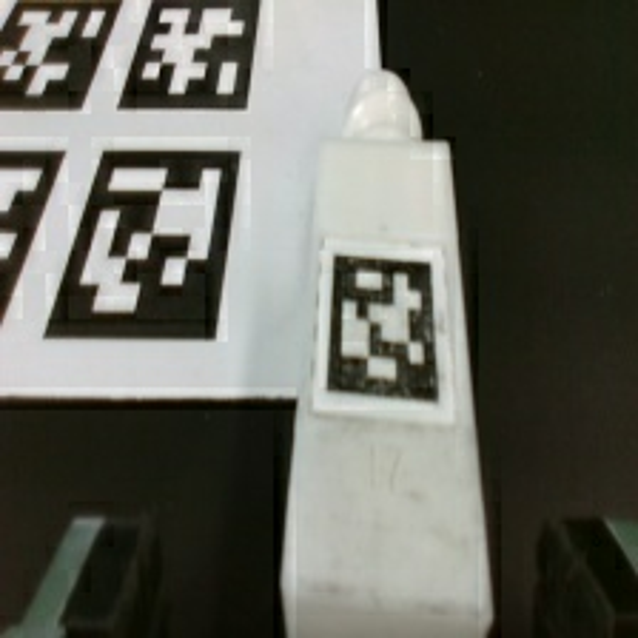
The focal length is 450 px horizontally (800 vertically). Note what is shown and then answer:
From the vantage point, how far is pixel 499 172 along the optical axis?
149 millimetres

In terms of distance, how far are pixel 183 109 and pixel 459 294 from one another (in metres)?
0.117

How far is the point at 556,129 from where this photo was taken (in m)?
0.157

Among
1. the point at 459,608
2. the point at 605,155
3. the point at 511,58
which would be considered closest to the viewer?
the point at 459,608

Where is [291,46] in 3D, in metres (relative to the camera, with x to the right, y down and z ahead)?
(-0.013, -0.060, 0.181)

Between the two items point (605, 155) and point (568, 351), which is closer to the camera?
point (568, 351)

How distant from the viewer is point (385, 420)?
0.076 metres

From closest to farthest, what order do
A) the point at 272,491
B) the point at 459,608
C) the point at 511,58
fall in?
the point at 459,608
the point at 272,491
the point at 511,58

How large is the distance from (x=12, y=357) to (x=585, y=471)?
14.7cm

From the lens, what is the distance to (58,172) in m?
0.153

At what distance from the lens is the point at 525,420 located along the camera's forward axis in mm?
111

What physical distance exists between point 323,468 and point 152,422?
2.31 inches

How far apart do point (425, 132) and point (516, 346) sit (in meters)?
0.057

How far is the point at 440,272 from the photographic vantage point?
0.090m

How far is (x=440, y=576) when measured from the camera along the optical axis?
6.5 centimetres

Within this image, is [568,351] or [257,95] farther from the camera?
[257,95]

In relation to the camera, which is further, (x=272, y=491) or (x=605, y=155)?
(x=605, y=155)

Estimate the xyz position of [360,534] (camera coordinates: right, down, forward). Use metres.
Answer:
(0.006, 0.019, 0.068)

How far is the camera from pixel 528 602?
0.309ft

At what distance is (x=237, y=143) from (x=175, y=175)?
0.022 metres

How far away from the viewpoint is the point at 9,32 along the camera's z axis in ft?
0.625

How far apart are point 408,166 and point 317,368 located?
0.127 ft

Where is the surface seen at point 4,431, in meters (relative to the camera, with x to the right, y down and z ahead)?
(-0.080, 0.017, 0.113)
